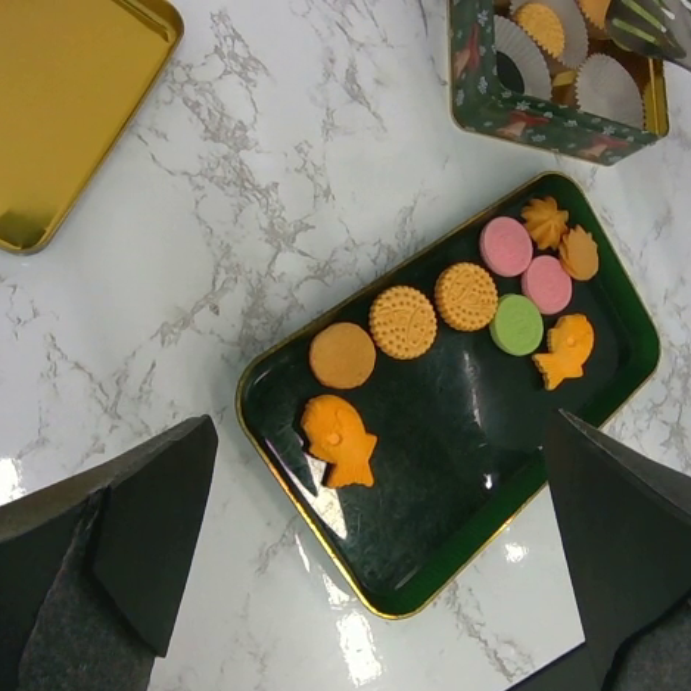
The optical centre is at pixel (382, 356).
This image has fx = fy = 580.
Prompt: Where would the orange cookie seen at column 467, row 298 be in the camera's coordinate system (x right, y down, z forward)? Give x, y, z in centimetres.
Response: [5.9, -3.9, 39.8]

